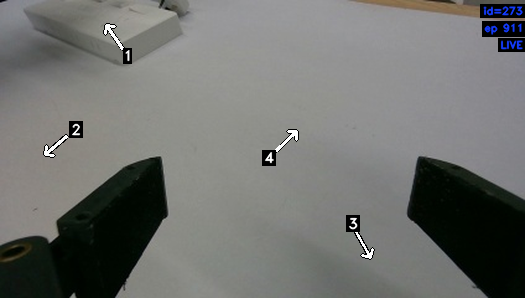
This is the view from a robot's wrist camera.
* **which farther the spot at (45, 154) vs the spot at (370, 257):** The spot at (45, 154)
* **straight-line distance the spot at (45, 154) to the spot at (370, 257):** 0.236 metres
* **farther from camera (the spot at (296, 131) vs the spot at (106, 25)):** The spot at (106, 25)
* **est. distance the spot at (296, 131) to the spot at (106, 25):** 0.258 metres
